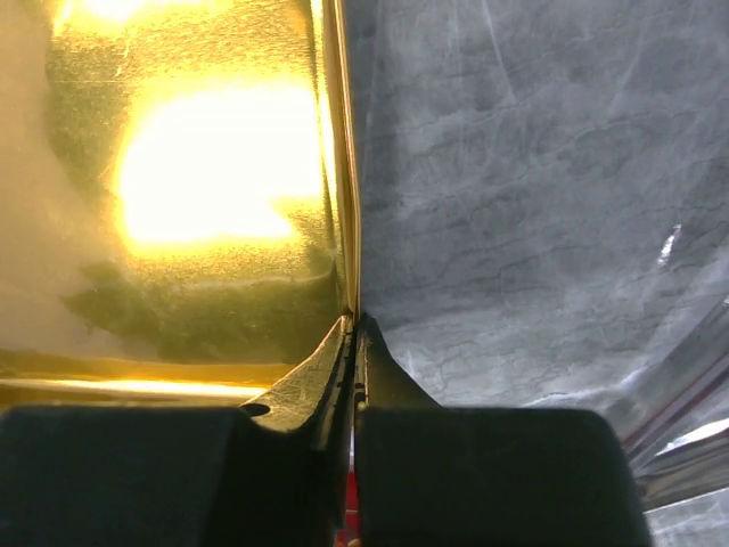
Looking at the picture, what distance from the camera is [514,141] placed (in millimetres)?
105

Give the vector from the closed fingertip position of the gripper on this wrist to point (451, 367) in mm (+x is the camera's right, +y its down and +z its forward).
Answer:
(34, 17, 14)

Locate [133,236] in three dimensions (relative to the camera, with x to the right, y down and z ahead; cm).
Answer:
(-7.1, -1.0, 13.2)

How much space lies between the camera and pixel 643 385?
163 mm

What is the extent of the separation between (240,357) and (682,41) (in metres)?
0.16

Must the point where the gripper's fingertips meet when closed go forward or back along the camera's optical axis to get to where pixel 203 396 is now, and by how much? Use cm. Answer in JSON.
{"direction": "forward", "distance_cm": 2.4}

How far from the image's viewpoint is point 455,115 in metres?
0.10

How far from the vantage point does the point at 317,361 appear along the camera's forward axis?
0.336 feet

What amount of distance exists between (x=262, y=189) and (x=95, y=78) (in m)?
0.04

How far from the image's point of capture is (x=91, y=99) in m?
0.11

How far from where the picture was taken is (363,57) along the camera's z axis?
0.313ft

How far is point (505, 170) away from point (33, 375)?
19.8 centimetres

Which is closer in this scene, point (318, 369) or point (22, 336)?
point (318, 369)

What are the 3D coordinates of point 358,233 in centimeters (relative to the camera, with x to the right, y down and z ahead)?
(-0.4, -1.1, 12.6)

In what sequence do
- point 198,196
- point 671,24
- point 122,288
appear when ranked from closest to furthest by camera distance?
point 671,24 → point 198,196 → point 122,288

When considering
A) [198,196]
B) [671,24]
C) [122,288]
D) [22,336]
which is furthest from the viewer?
[22,336]

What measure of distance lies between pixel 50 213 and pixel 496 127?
0.412 feet

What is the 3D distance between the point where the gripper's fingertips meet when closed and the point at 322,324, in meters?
0.01

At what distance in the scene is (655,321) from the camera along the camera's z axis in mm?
141

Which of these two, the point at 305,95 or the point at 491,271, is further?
the point at 491,271

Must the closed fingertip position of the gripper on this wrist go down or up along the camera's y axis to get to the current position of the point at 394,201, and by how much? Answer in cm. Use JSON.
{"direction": "up", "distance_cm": 3.7}

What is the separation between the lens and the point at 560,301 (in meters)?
0.14

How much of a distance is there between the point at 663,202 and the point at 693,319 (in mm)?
50

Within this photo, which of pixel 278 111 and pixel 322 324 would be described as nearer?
pixel 278 111

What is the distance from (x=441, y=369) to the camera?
0.16 metres

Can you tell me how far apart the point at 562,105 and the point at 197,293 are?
118mm

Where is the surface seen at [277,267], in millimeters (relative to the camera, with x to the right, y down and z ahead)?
(-29, -1, 136)
